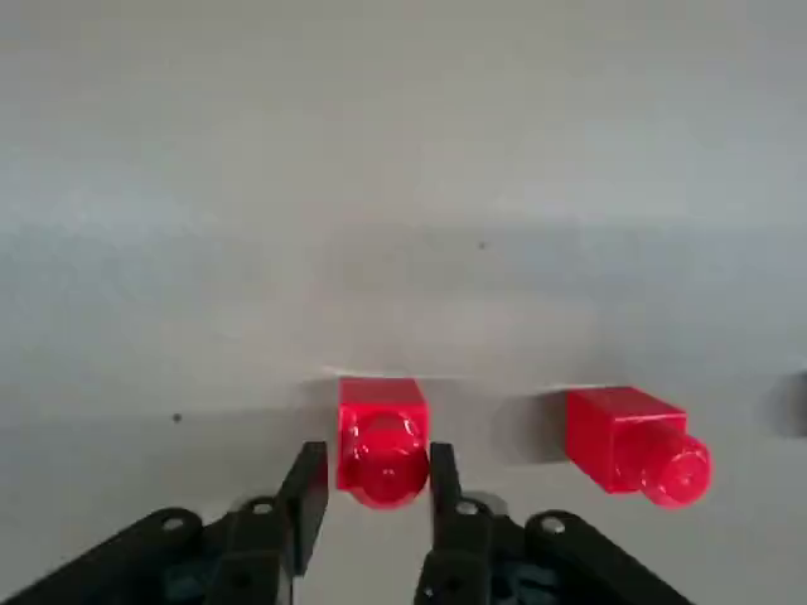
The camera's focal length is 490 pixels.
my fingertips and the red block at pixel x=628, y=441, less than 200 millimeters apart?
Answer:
yes
